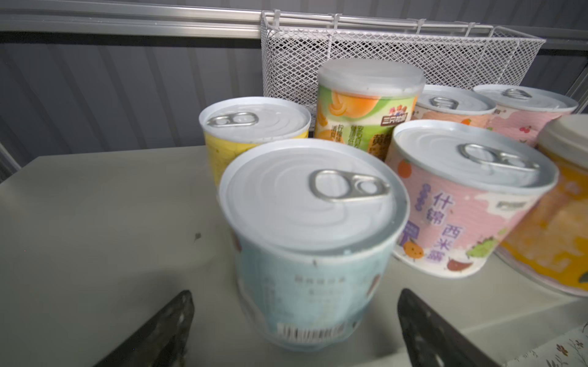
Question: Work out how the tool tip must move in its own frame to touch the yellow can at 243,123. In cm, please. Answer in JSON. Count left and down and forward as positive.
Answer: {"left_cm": 3.1, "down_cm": -6.1, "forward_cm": 7.3}

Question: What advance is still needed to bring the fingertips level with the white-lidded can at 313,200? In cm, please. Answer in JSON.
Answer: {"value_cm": 0.5}

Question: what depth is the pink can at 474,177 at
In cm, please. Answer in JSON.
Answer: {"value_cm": 9.4}

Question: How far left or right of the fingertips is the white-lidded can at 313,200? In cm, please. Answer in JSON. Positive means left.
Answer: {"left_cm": -0.8}

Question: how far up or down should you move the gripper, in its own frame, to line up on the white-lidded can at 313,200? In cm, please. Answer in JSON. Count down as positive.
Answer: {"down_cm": -4.7}

